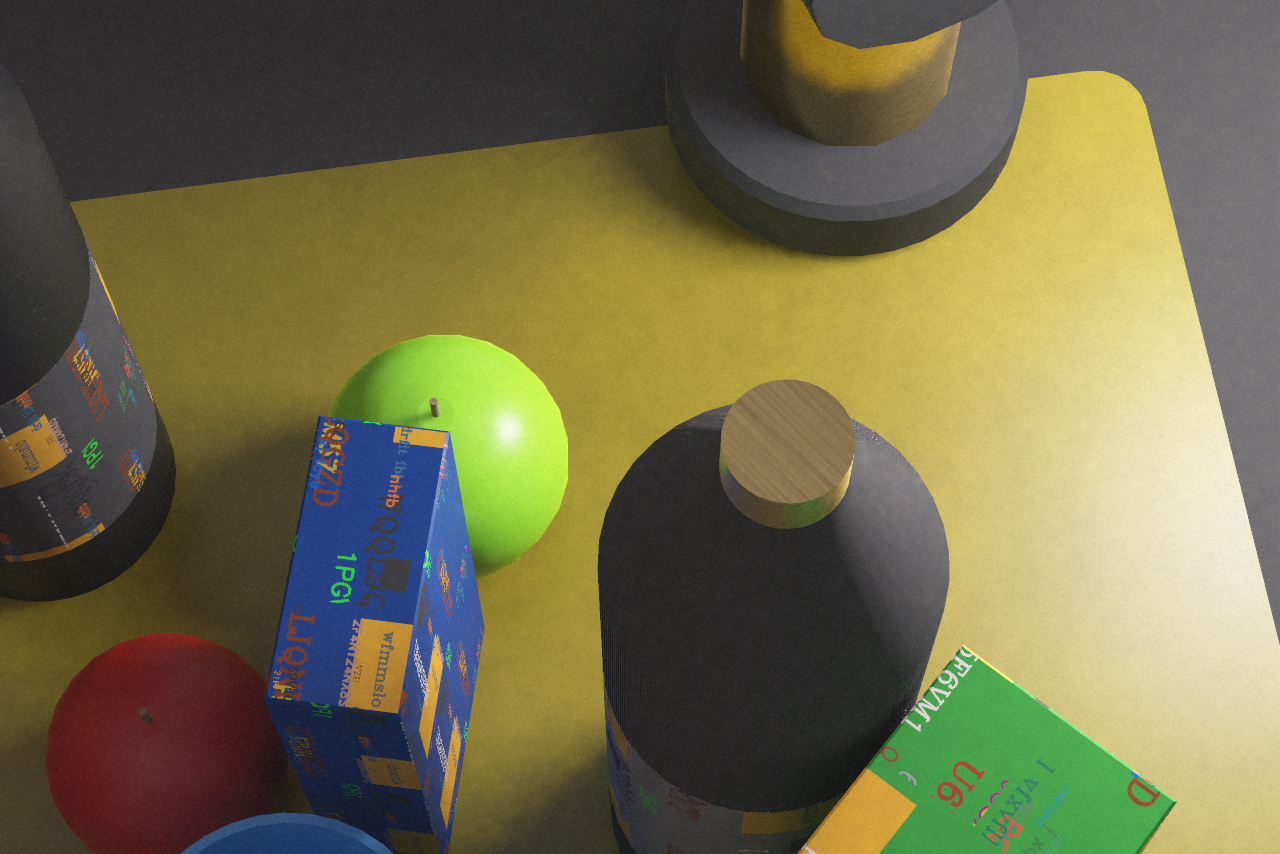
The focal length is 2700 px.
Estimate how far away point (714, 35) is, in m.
0.962
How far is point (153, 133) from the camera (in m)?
0.988
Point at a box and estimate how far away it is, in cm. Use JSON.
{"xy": [379, 634], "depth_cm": 73.0}
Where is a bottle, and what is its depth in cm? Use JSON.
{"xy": [760, 621], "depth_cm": 63.5}
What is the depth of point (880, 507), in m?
0.639
